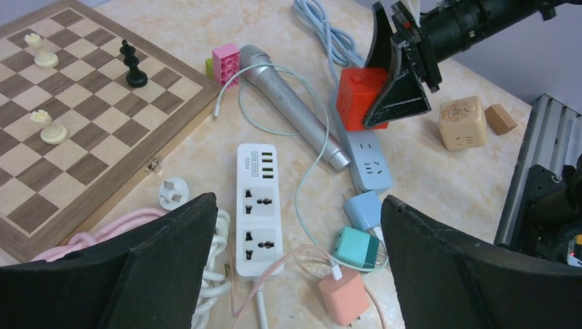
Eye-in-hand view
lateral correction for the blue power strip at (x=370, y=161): Right: 101mm
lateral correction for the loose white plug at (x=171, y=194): Left: 128mm
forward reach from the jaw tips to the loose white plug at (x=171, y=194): 92mm
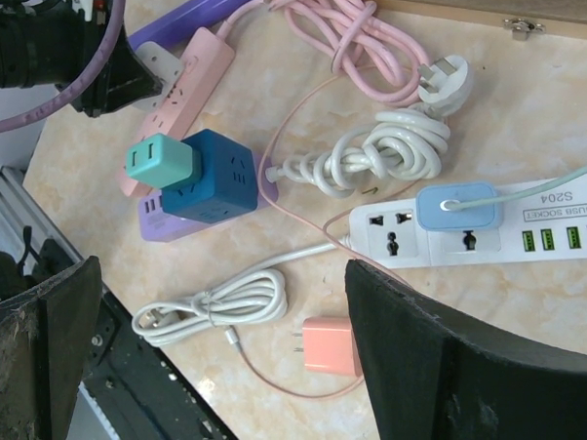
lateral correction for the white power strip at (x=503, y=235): Right: 174mm
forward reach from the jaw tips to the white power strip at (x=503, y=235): 76mm
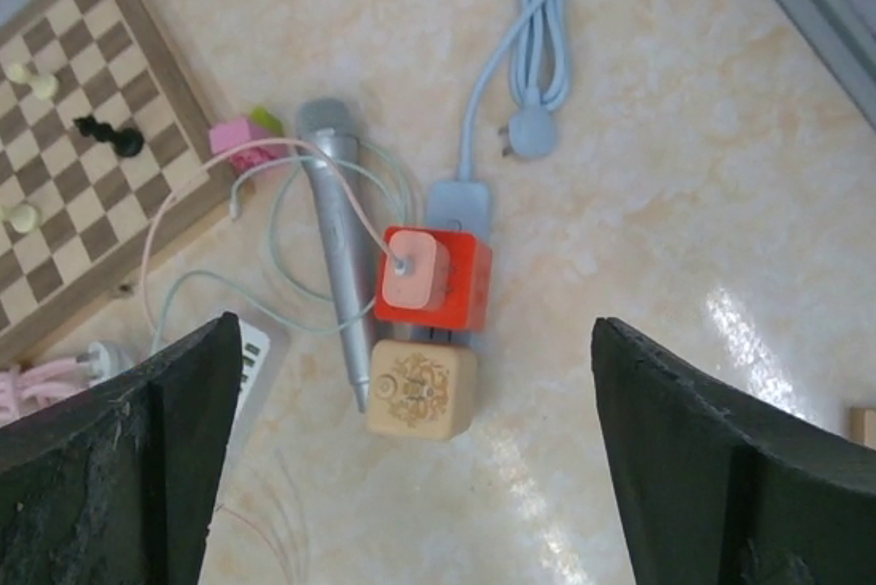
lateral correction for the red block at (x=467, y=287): Right: 25mm
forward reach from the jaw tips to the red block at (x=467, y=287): 166mm
